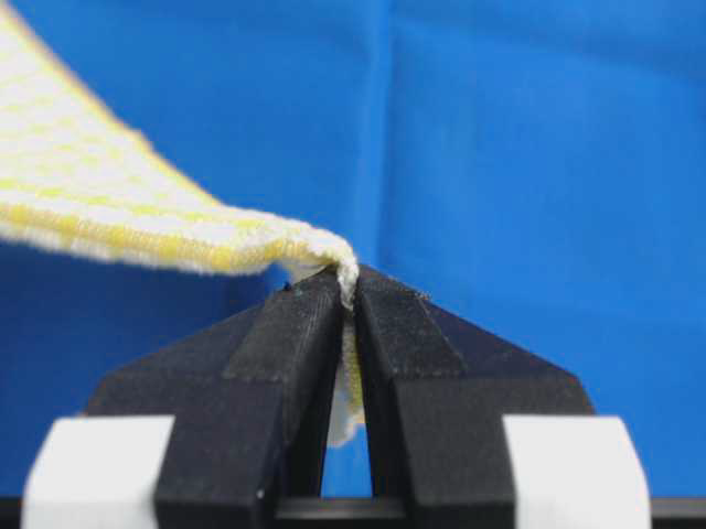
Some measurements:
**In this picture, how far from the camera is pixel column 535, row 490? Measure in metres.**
0.072 metres

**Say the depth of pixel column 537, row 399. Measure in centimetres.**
8.9 centimetres

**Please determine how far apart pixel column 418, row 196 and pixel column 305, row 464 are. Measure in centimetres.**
21.1 centimetres

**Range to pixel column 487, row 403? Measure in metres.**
0.089 metres

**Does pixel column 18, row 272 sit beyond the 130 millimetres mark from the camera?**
Yes

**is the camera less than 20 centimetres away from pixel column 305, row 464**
Yes

